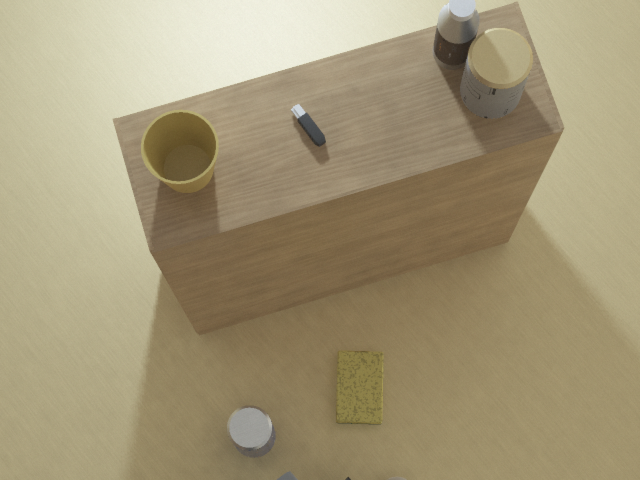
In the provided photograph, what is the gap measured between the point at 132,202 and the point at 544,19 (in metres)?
0.747

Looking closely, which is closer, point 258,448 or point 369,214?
point 369,214

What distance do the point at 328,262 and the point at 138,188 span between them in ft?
1.266

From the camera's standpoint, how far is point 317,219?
1653 millimetres

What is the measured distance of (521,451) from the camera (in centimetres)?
204.8

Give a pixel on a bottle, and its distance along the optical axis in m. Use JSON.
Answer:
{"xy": [455, 33], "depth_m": 1.527}

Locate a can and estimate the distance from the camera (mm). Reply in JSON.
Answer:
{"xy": [496, 73], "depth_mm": 1507}

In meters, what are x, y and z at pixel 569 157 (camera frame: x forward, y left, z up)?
(2.164, -0.405, 0.134)

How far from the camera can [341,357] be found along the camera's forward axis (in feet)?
6.756

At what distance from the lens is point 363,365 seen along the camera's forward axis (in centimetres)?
205.6

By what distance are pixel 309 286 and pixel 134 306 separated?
0.301m

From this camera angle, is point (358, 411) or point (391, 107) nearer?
point (391, 107)

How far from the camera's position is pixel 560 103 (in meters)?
2.188

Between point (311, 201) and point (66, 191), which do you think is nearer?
point (311, 201)

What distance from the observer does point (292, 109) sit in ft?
5.271

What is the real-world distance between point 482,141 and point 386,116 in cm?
11.9

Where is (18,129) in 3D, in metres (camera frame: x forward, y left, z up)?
(2.189, 0.495, 0.181)

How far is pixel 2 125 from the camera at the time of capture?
2.192 metres

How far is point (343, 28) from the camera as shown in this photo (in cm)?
222.6
